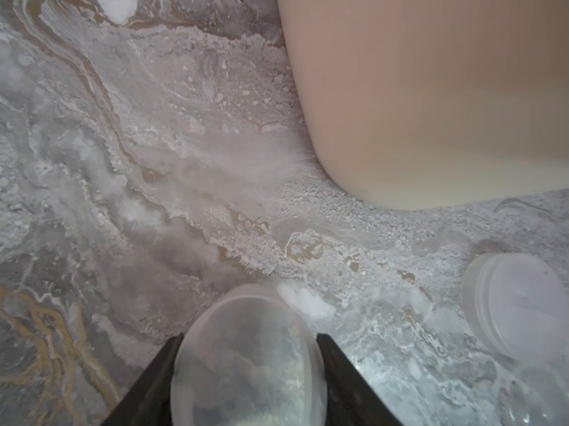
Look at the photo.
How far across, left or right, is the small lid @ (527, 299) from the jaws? 17.3cm to the right
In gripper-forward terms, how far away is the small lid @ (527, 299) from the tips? roughly 4.8cm
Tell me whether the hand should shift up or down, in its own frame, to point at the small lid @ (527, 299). down
